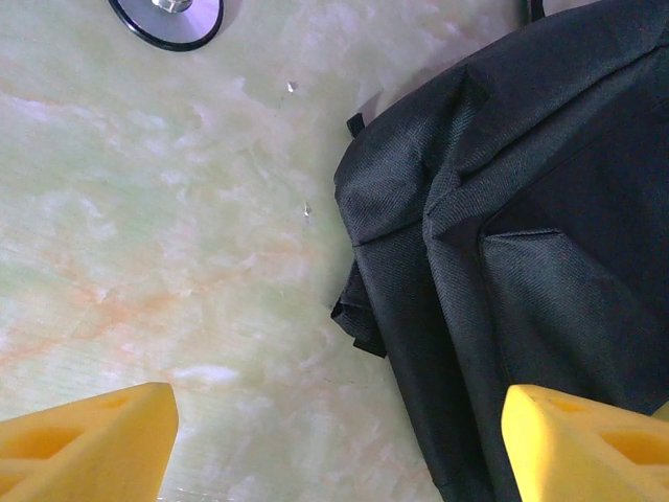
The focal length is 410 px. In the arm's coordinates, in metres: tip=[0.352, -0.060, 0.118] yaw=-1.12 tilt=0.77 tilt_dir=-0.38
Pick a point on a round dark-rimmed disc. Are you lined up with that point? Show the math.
Round dark-rimmed disc: pixel (182, 31)
Going straight down, the gripper lands at: (202, 313)
Offset right in the picture ~ -0.010 m
Offset up in the picture ~ 0.118 m
Picture right, in the arm's axes = (cos(yaw), sin(yaw)) = (cos(-1.12), sin(-1.12)) = (0.436, -0.900)
Picture up, in the arm's axes = (-sin(yaw), cos(yaw)) = (0.900, 0.436)
Move = offset right * picture right + offset up * picture up = -0.010 * (0.436, -0.900) + 0.118 * (0.900, 0.436) = (0.102, 0.060) m
Goal = tip + move = (0.352, -0.060) + (0.102, 0.060) = (0.454, 0.000) m
Length of the move = sqrt(0.102**2 + 0.060**2) = 0.118 m
Lined up (within 0.02 m)? 0.118 >= 0.02, so no
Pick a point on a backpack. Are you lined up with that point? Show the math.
Backpack: pixel (503, 198)
Going straight down, the gripper lands at: (202, 313)
Offset right in the picture ~ 0.108 m
Offset up in the picture ~ 0.052 m
Picture right, in the arm's axes = (cos(yaw), sin(yaw)) = (cos(-1.12), sin(-1.12)) = (0.436, -0.900)
Picture up, in the arm's axes = (-sin(yaw), cos(yaw)) = (0.900, 0.436)
Move = offset right * picture right + offset up * picture up = 0.108 * (0.436, -0.900) + 0.052 * (0.900, 0.436) = (0.094, -0.075) m
Goal = tip + move = (0.352, -0.060) + (0.094, -0.075) = (0.446, -0.135) m
Length of the move = sqrt(0.094**2 + (-0.075)**2) = 0.120 m
Lined up (within 0.02 m)? 0.120 >= 0.02, so no
